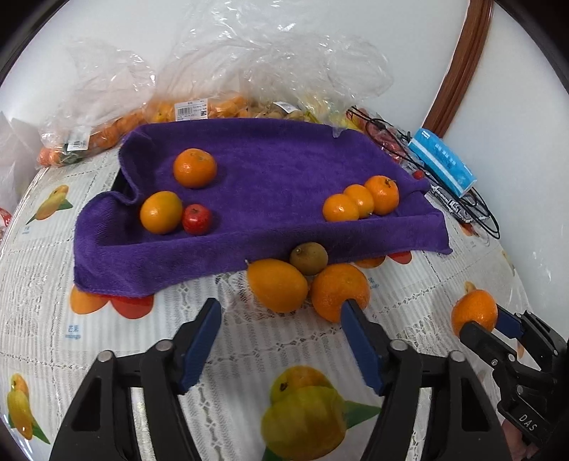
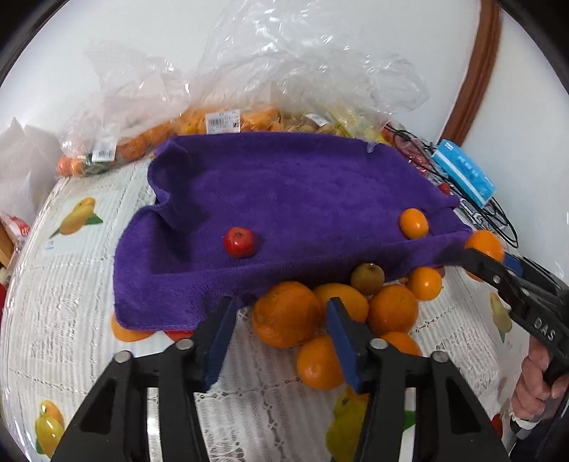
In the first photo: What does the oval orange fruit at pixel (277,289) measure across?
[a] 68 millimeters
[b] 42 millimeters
[b] 42 millimeters

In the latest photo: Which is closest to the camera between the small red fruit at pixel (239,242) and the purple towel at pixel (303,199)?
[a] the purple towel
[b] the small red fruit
[b] the small red fruit

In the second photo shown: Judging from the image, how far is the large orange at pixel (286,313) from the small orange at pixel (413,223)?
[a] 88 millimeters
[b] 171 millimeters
[b] 171 millimeters

